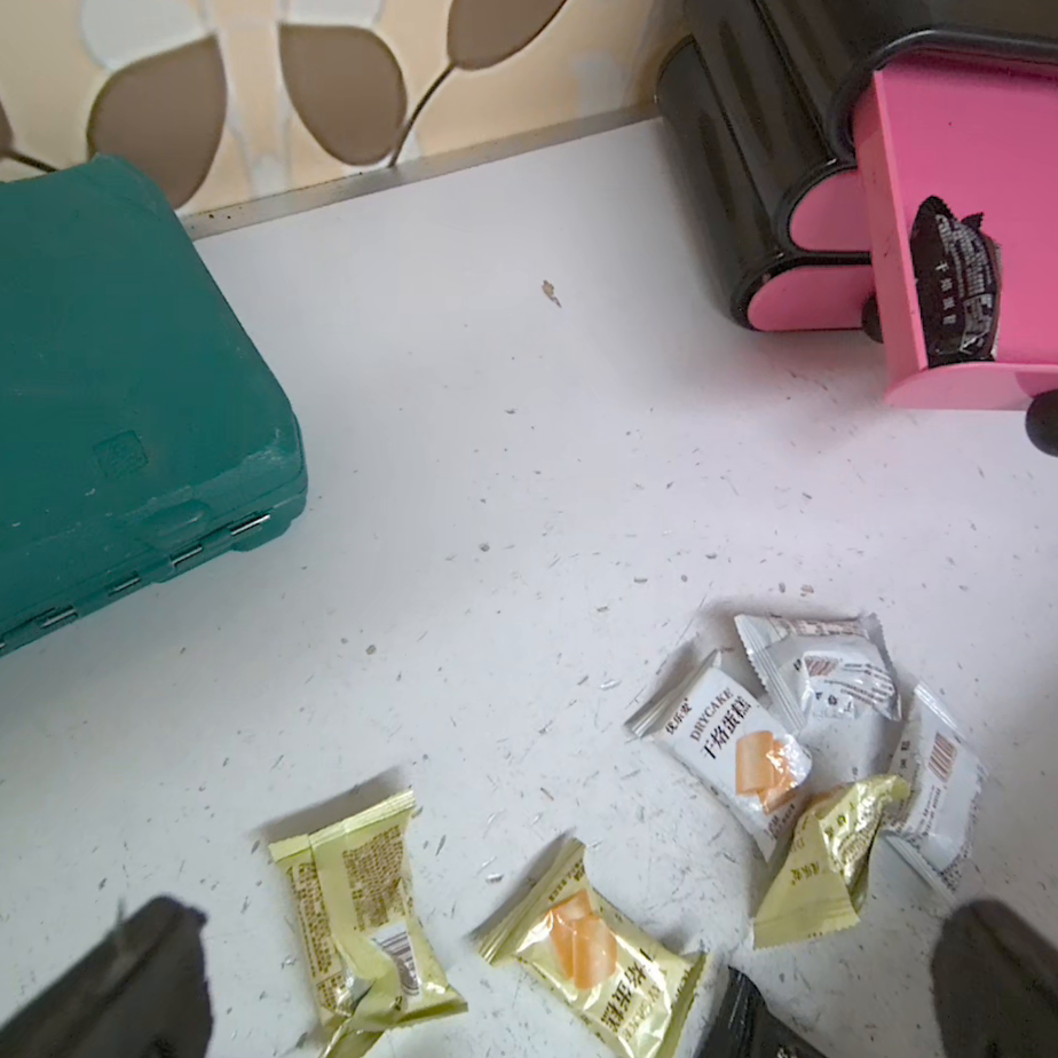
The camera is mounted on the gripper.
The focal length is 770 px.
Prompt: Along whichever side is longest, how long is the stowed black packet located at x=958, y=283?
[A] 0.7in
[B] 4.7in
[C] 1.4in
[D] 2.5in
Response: D

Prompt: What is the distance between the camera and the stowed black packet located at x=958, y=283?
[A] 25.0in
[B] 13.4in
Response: B

